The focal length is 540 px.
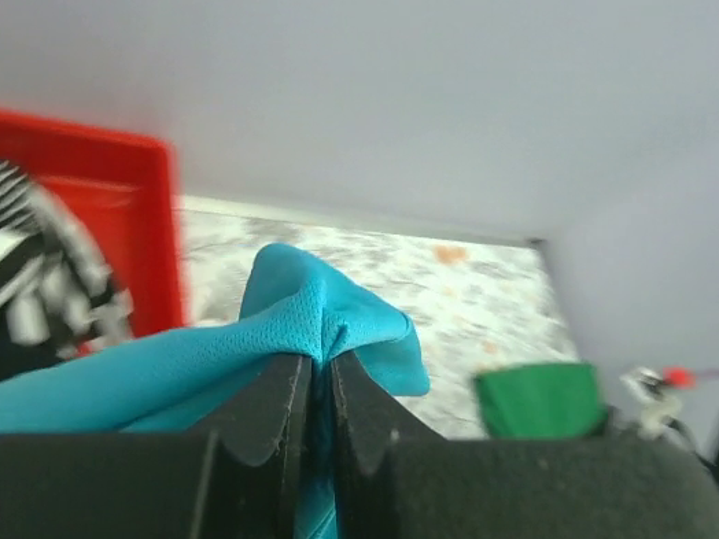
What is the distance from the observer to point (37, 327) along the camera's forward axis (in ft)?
1.435

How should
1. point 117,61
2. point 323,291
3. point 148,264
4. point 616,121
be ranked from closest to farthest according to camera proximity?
1. point 323,291
2. point 117,61
3. point 148,264
4. point 616,121

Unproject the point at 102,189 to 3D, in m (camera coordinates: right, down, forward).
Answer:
(-0.287, -0.089, 0.582)

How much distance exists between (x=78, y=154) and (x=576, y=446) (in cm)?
60.5

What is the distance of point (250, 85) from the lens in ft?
1.770

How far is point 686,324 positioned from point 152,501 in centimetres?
98.5

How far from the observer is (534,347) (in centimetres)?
90.5

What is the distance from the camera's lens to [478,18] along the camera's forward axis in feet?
1.751

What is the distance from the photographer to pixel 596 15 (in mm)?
569

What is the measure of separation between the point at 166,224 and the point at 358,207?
1.097 ft

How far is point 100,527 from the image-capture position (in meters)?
0.029

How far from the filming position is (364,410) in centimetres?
8.7

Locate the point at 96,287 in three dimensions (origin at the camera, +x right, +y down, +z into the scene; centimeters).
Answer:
(-25.4, 1.7, 50.2)

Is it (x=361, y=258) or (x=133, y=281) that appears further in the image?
(x=361, y=258)

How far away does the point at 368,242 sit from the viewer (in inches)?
31.46

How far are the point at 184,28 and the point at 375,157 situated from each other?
0.302 meters

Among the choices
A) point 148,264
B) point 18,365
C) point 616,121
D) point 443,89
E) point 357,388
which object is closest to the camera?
point 357,388

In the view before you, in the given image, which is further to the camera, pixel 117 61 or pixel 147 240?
pixel 147 240

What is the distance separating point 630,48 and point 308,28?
378 millimetres

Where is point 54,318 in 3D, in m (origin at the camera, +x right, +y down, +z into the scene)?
(-0.271, 0.044, 0.458)

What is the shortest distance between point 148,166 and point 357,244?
31.8 cm

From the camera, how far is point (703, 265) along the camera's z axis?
33.65 inches

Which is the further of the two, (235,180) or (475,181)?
(475,181)
